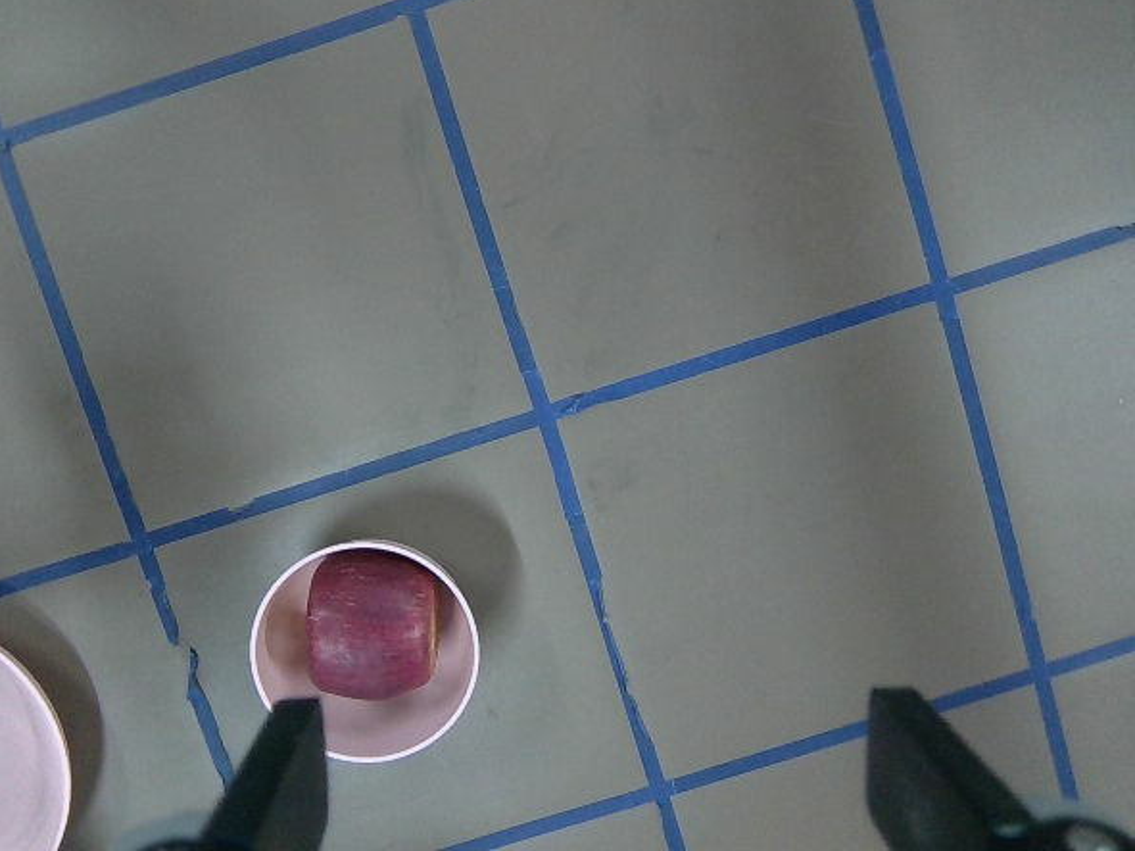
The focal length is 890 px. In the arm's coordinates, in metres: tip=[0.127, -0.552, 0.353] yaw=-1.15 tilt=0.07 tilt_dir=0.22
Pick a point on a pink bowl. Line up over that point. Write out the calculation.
Pink bowl: pixel (363, 730)
Spot straight below the gripper: (543, 469)
Gap right in the picture ≈ -0.102 m
Gap up in the picture ≈ -0.138 m
Picture right, in the arm's axes = (cos(yaw), sin(yaw)) = (cos(-1.15), sin(-1.15)) = (0.408, -0.913)
Picture up, in the arm's axes = (-sin(yaw), cos(yaw)) = (0.913, 0.408)
Move = gap right * picture right + gap up * picture up = -0.102 * (0.408, -0.913) + (-0.138) * (0.913, 0.408) = (-0.168, 0.037) m
Goal = tip + move = (0.127, -0.552) + (-0.168, 0.037) = (-0.041, -0.515) m
Distance to move = sqrt((-0.168)^2 + 0.037^2) = 0.172 m
Lined up before the move (within 0.02 m)? 0.172 >= 0.02, so no
